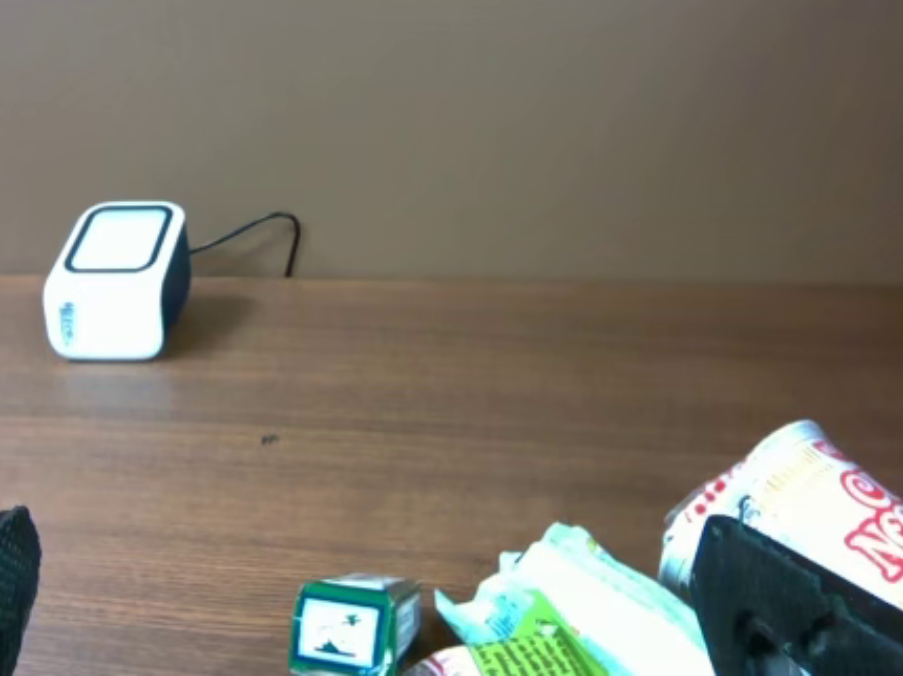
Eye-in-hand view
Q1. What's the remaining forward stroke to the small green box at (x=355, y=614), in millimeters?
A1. 77 mm

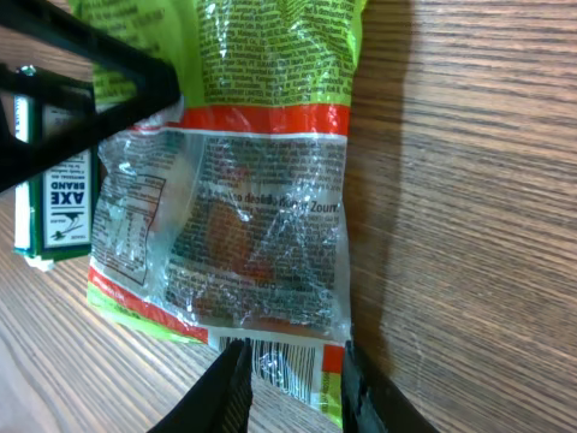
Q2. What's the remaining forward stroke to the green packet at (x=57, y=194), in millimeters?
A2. 110 mm

